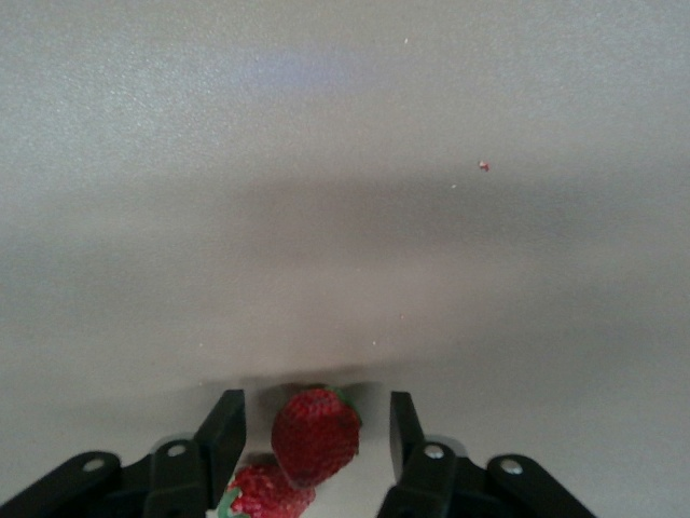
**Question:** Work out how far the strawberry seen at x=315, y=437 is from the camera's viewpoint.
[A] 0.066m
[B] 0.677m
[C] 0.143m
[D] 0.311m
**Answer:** C

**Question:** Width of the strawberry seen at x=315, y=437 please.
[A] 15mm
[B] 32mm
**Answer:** B

